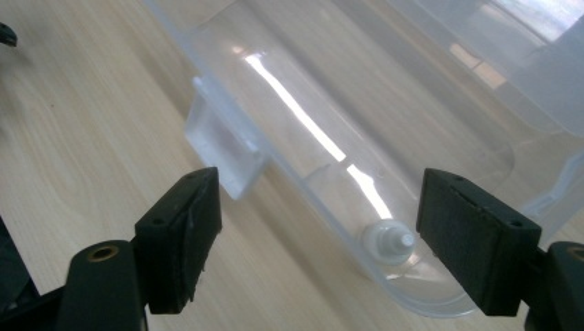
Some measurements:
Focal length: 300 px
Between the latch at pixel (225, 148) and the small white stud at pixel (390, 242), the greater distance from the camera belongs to the small white stud.
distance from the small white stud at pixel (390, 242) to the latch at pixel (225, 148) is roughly 153 mm
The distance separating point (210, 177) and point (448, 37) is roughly 304 mm.
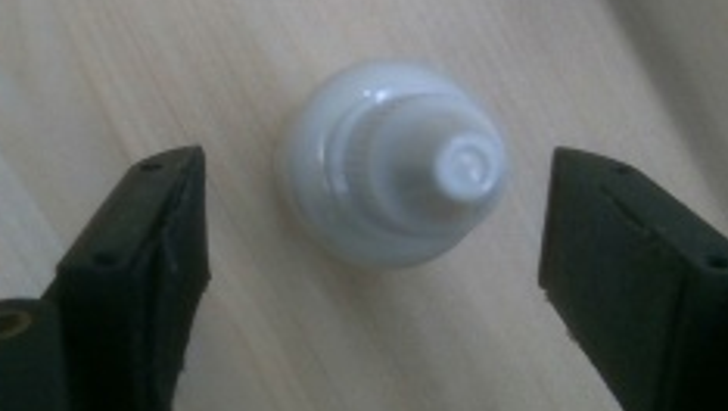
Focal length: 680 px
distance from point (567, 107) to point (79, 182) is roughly 107 mm
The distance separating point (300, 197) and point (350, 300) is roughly 26 mm.
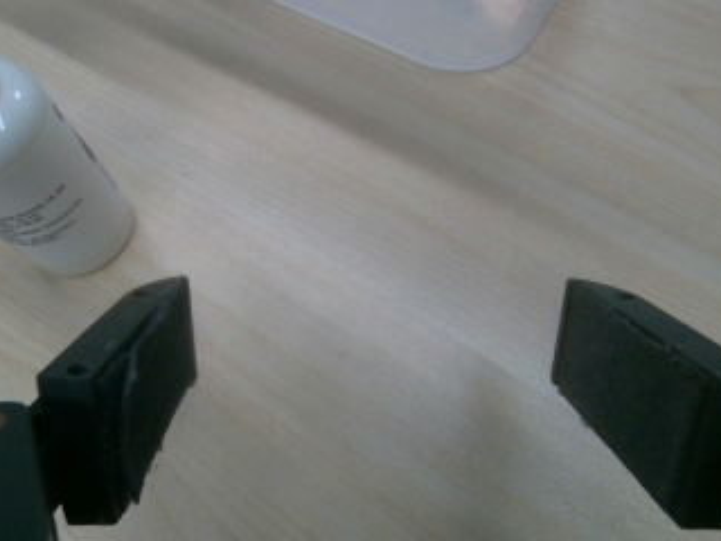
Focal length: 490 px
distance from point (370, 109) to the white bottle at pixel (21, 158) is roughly 99 mm
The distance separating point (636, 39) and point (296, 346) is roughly 157 mm.
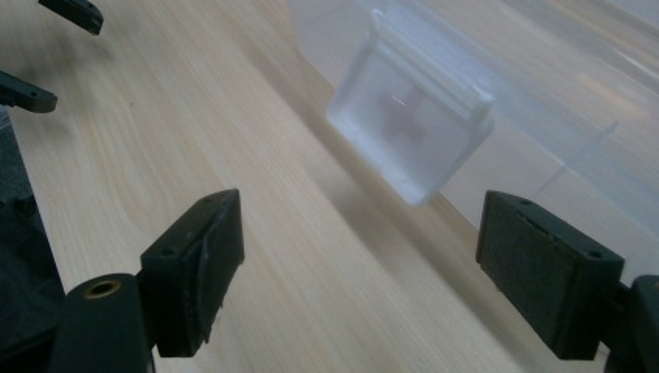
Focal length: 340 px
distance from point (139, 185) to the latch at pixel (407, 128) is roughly 179 mm
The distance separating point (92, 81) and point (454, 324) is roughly 312 mm.
